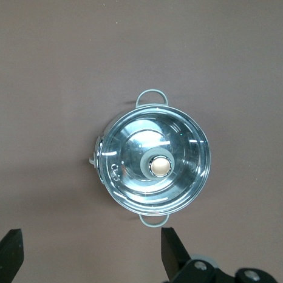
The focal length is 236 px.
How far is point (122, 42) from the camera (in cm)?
61.1
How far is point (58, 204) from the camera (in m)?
0.647
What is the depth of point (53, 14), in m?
0.602
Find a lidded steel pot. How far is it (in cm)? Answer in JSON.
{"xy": [155, 160], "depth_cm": 45.7}
